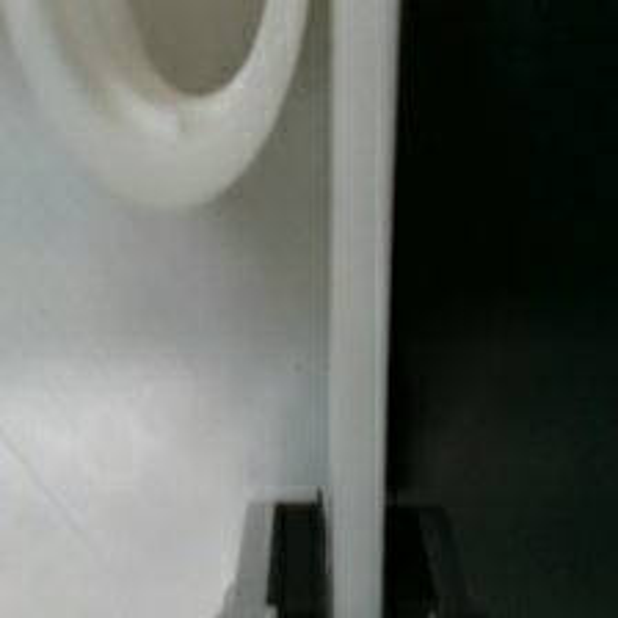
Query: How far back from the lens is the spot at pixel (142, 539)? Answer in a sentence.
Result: It's roughly 8.1 cm from the lens.
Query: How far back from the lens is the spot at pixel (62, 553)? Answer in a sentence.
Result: It's roughly 8.2 cm from the lens.
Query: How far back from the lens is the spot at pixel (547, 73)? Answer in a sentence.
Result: It's roughly 6.6 cm from the lens.
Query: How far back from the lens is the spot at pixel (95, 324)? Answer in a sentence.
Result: It's roughly 7.4 cm from the lens.
